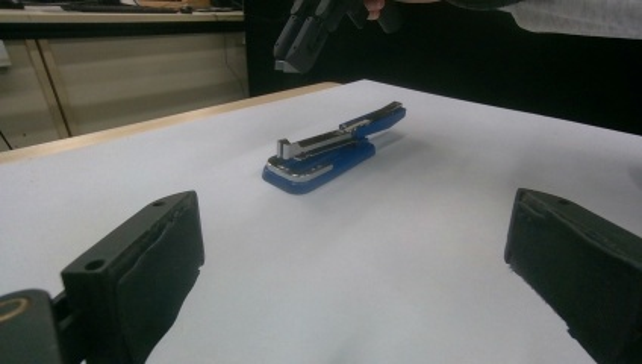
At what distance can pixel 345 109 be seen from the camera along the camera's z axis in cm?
52.8

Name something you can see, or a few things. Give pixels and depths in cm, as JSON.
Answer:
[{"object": "stapler", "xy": [326, 152], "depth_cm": 33.3}]

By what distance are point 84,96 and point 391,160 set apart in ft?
3.846

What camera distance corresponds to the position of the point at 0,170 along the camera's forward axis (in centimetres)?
30.9

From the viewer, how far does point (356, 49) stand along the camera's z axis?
1011 mm

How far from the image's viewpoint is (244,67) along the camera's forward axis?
1496 millimetres

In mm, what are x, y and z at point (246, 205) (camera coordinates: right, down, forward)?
(-64, 20, 282)

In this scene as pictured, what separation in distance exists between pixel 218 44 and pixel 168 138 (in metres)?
1.141

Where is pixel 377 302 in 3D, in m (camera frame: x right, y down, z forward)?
(0.034, 0.072, 0.198)

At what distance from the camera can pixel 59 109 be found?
1.069 metres

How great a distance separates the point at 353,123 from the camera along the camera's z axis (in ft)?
1.223

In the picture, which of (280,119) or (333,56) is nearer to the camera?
(280,119)

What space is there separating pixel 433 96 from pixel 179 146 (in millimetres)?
477

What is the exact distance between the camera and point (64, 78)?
3.441 feet

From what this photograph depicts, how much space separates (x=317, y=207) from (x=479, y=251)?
0.132 m

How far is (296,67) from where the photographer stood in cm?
28.1

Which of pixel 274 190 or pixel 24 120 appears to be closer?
pixel 274 190

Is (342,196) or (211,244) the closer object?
(211,244)
